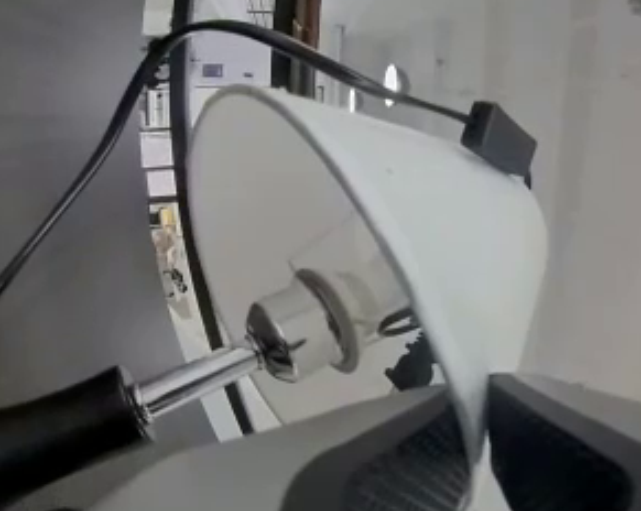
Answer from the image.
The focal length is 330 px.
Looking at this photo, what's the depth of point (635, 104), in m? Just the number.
1.70
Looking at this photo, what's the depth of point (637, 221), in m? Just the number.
1.94
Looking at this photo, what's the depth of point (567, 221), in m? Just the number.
2.78
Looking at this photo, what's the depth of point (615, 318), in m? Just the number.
2.34
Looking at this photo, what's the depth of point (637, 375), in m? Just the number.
2.11
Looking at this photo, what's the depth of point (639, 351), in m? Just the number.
2.08
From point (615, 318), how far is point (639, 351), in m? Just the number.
0.41
